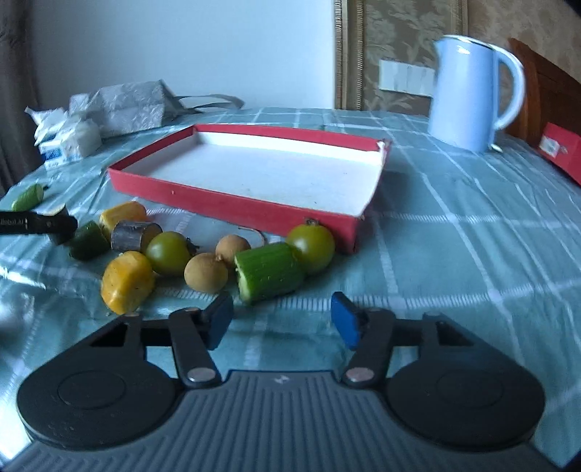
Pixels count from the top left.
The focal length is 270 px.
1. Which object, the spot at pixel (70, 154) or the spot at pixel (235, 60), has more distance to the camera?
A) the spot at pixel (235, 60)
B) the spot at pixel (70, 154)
A
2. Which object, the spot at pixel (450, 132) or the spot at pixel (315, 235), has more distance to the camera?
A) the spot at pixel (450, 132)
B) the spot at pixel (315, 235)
A
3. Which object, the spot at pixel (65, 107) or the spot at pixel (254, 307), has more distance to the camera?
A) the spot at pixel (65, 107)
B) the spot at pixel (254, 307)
A
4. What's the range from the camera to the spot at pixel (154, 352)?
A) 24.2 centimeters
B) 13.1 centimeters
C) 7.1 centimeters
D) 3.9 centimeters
B
